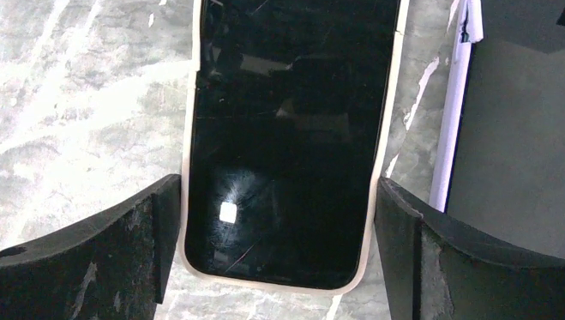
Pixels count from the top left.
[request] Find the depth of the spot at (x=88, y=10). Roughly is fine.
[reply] 147 millimeters
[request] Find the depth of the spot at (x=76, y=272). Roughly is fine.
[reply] 76 millimeters
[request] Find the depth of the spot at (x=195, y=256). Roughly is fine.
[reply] 152 millimeters
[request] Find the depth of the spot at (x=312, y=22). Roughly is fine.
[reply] 137 millimeters
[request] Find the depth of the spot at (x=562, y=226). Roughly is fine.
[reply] 139 millimeters
